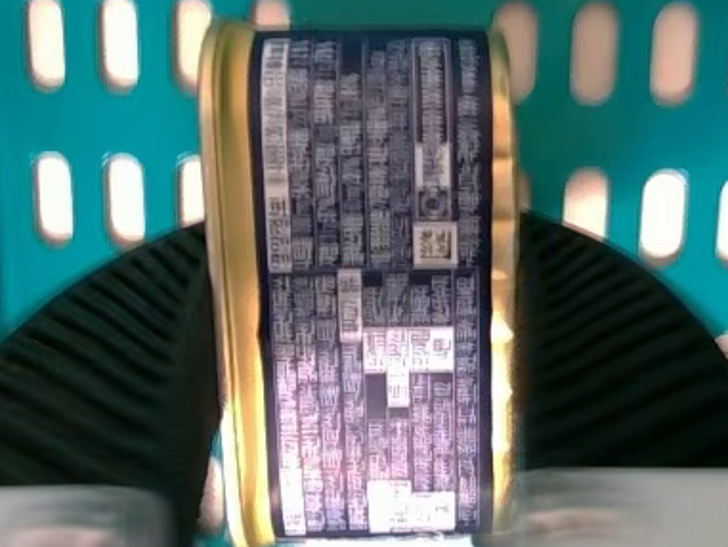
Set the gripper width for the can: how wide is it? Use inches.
Approx. 1.9in.
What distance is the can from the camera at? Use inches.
Approx. 4.7in.
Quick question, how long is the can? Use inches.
Approx. 3.4in.
